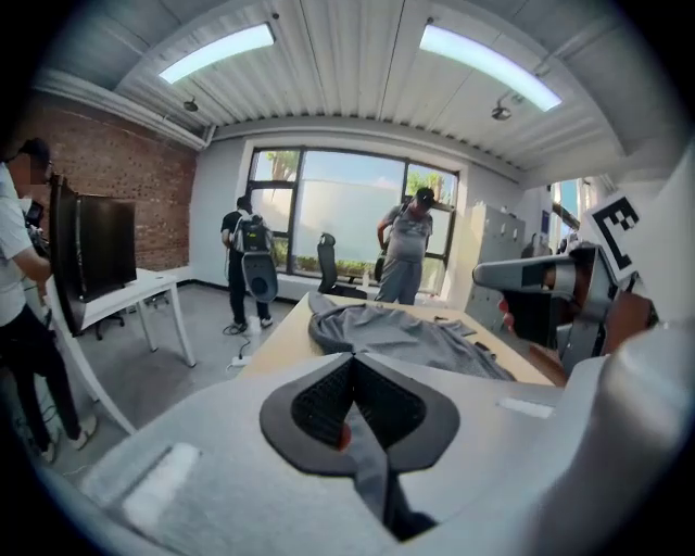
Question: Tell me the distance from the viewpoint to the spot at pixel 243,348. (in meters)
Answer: 1.35

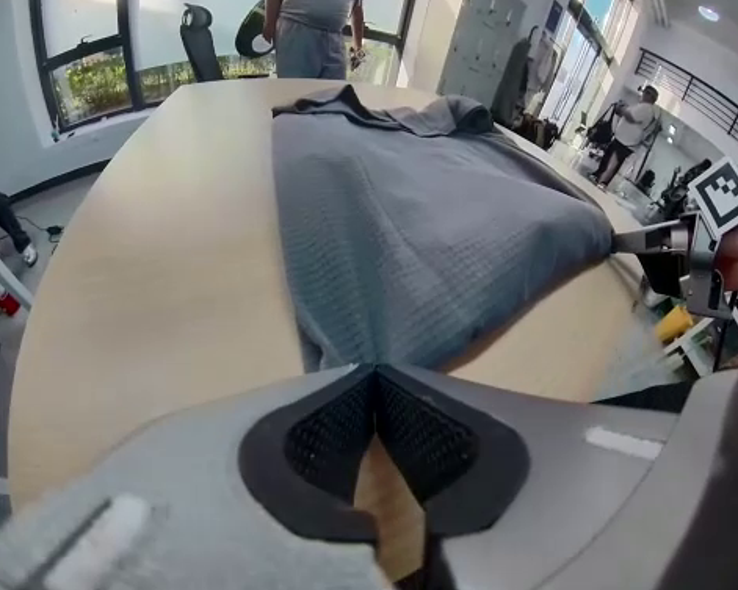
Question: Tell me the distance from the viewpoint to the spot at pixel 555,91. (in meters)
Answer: 2.66

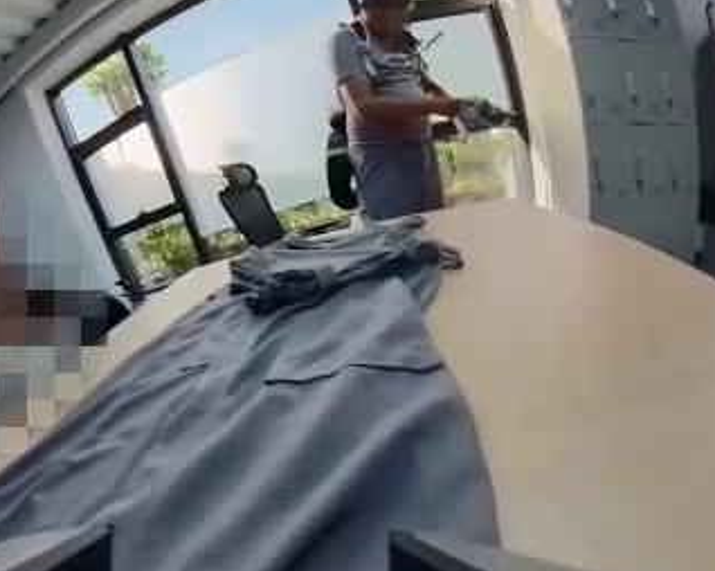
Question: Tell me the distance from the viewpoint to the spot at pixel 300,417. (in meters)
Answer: 0.22

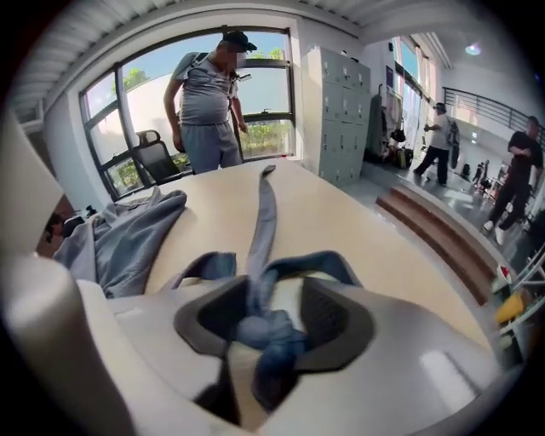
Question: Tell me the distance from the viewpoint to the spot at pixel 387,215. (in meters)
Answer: 1.28

